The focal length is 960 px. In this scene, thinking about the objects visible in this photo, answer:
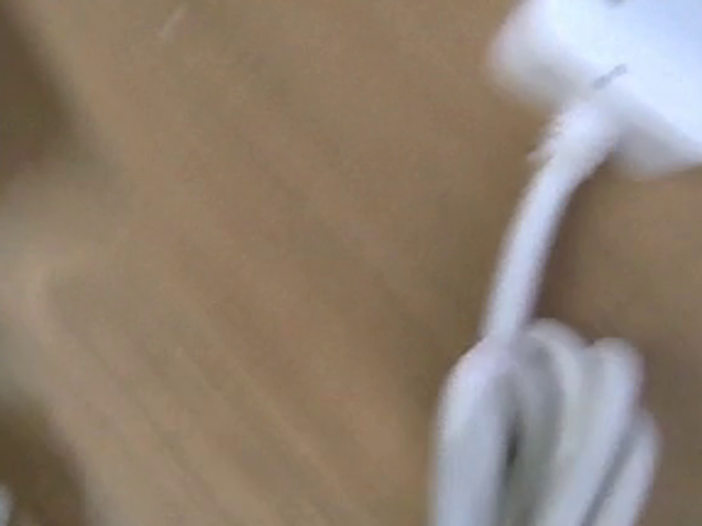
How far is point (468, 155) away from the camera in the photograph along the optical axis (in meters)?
0.202

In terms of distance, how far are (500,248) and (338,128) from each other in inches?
1.67

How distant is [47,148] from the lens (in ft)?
0.642

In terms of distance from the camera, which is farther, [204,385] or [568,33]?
[204,385]

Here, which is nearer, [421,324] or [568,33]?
[568,33]

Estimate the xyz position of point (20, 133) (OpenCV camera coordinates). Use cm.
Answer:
(-6.7, -2.6, 19.5)

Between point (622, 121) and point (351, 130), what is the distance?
0.055 meters

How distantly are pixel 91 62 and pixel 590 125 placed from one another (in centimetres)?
10.2

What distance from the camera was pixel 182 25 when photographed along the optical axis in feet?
0.650

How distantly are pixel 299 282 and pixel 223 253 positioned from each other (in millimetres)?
17

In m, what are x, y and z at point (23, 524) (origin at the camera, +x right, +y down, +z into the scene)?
(-0.066, 0.053, 0.194)

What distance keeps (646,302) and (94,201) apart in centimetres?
11.8

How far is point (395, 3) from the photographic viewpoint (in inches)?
7.93

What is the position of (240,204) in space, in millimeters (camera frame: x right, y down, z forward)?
(-23, -12, 199)

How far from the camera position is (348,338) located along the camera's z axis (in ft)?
0.656

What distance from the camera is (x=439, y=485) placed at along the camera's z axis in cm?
18.4

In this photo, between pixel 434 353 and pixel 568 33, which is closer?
pixel 568 33

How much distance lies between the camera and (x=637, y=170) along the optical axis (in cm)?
20.5

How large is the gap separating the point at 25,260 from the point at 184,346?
0.037 meters

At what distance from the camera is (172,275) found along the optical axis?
0.197 m

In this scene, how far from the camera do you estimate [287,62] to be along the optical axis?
200 millimetres
